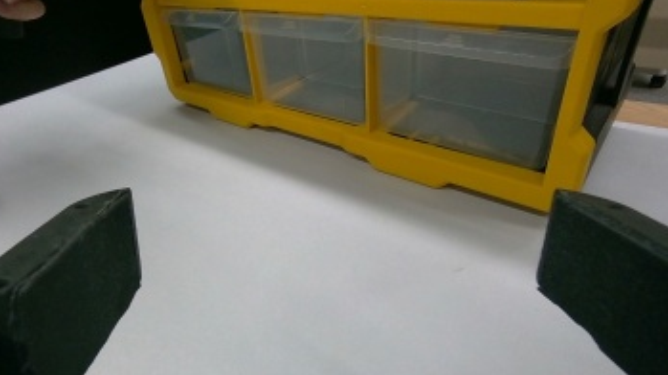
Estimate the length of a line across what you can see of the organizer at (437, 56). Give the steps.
Real span: about 39.5 cm
Opposite edges: (167, 79), (628, 79)
Apparent span = 628 - 167 = 461 px
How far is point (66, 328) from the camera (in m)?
0.070
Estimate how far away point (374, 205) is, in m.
0.272
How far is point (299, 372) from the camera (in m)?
0.181
